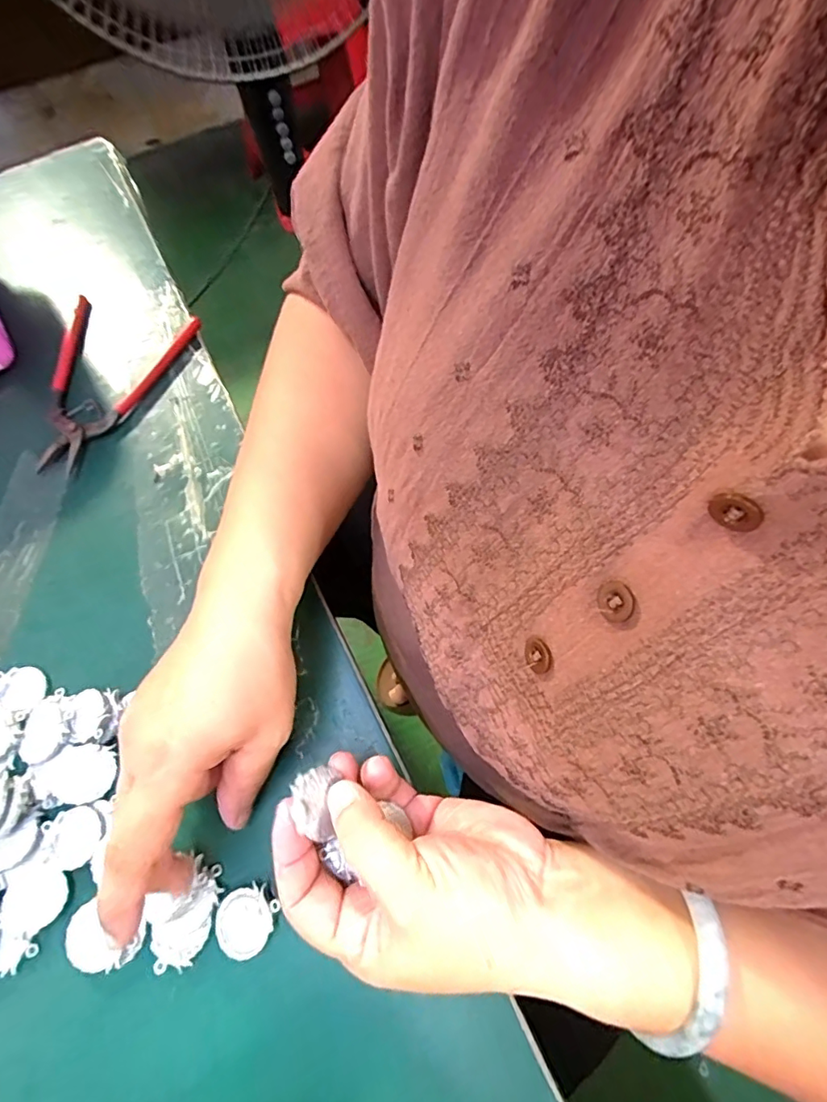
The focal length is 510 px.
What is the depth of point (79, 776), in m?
0.263
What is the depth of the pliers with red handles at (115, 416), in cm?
38.0
